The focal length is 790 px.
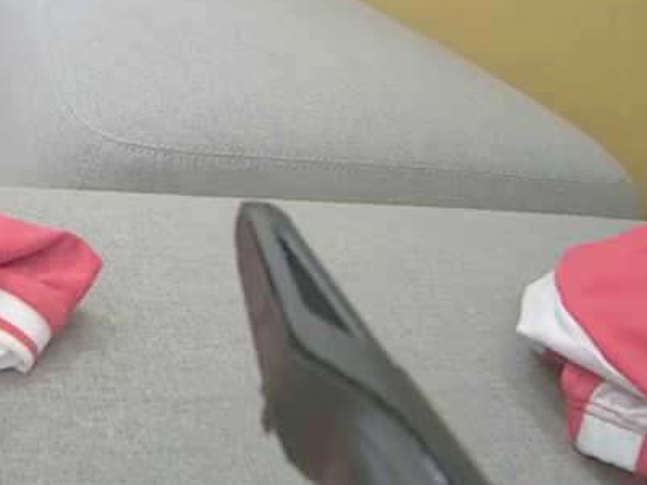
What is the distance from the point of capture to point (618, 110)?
0.915 meters

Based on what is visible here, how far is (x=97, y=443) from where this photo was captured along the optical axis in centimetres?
24.8

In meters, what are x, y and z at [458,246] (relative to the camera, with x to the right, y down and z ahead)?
(0.069, 0.001, 0.471)

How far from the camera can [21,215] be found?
37.9cm

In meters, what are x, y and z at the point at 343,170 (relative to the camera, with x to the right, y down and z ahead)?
(0.015, -0.058, 0.662)

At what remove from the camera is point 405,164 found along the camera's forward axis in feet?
2.262

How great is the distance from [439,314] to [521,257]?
10.5 cm

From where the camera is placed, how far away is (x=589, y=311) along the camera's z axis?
32.5 cm

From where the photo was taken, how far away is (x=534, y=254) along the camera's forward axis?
482 millimetres

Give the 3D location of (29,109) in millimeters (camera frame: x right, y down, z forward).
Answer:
(-269, -124, 703)

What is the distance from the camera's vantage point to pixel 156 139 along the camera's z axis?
24.01 inches

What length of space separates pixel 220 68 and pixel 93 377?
0.494 metres

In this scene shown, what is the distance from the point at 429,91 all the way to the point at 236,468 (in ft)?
1.976

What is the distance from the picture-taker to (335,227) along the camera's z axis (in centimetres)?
46.0

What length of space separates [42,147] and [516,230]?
0.367 meters

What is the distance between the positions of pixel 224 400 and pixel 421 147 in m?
0.462

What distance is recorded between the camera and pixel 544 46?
3.311 ft
